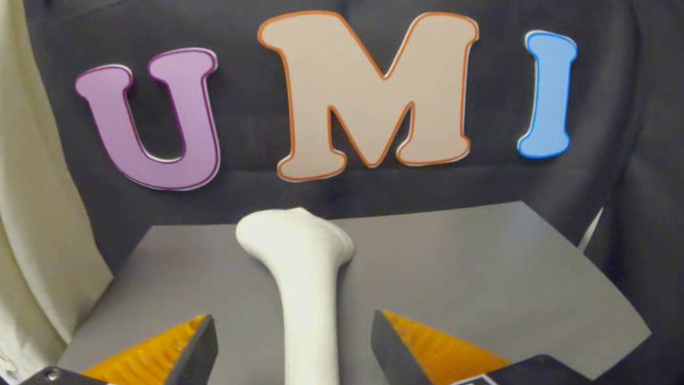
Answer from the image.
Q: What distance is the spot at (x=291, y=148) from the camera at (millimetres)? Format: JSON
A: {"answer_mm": 477}
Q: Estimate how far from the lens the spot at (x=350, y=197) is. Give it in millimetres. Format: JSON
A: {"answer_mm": 535}
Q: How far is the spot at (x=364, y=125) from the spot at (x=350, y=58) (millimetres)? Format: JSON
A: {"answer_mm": 119}
